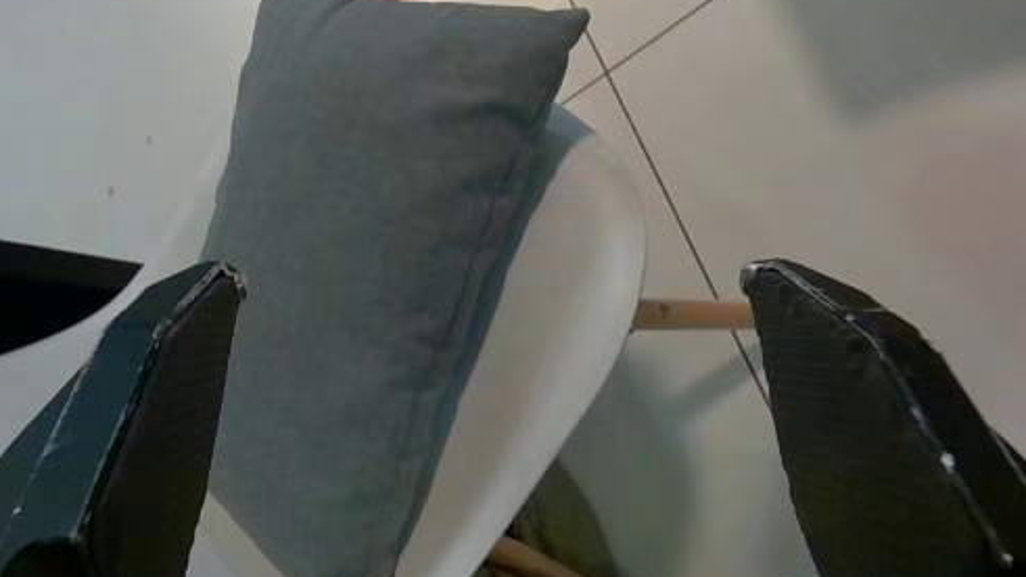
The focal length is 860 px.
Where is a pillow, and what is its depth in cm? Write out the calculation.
Position in the image: (389, 120)
Endpoints: (249, 536), (425, 4)
Size in the image = sqrt((425 - 249)^2 + (536 - 4)^2) = 560 px
True size ≈ 37.2 cm
Distance from the camera = focal length * true size / size in the image = 860 * 37.2 / 560 = 57.1 cm
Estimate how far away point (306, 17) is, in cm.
60.5
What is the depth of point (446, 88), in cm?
51.5
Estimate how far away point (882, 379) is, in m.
0.080
